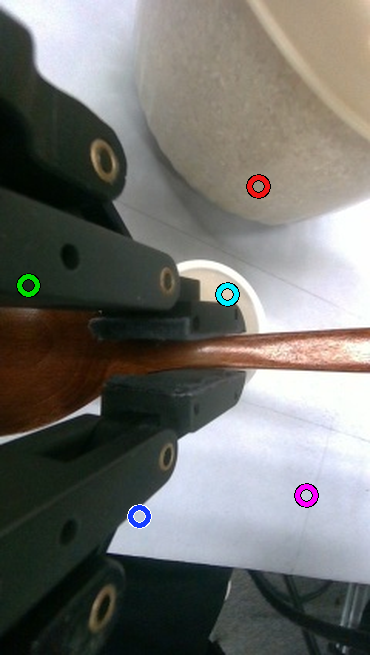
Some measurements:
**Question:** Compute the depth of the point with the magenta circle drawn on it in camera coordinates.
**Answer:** approx. 250 mm

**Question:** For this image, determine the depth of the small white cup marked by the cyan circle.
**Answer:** approx. 161 mm

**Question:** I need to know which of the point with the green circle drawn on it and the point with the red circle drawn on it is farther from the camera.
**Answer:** the point with the red circle drawn on it

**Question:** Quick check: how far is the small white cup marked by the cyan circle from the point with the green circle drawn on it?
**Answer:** approx. 121 mm

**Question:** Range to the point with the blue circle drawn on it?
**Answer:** approx. 207 mm

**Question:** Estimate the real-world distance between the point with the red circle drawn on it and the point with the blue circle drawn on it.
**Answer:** approx. 203 mm

